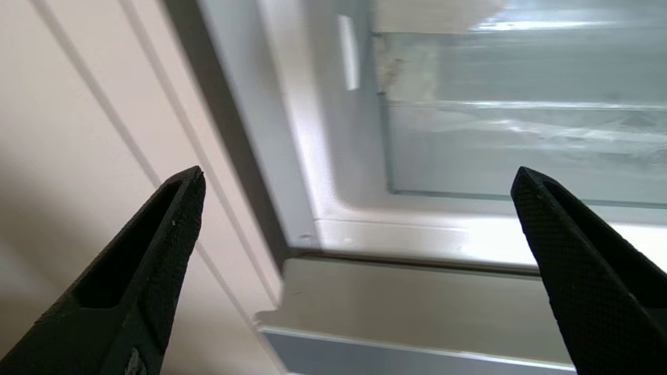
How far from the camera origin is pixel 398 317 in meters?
0.307

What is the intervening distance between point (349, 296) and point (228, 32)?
206mm

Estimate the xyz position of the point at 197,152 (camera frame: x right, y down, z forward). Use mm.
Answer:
(-91, -24, 292)

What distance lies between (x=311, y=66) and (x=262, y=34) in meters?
0.027

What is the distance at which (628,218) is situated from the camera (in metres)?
0.261

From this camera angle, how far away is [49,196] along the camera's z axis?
368 millimetres

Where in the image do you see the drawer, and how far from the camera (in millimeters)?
(563, 152), 232 millimeters

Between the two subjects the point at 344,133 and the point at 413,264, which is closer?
the point at 344,133

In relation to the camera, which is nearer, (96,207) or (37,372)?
(37,372)

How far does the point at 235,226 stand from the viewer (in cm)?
36.3

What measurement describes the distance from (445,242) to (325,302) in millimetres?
96

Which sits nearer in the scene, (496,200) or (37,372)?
(37,372)

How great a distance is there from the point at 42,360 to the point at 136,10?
19.6cm

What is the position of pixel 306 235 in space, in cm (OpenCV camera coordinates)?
(-1.9, 3.4, 31.8)

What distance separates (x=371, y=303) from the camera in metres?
0.315

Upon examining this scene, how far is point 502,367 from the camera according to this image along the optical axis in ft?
0.961

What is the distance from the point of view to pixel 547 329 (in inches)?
11.48

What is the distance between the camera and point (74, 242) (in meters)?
0.432
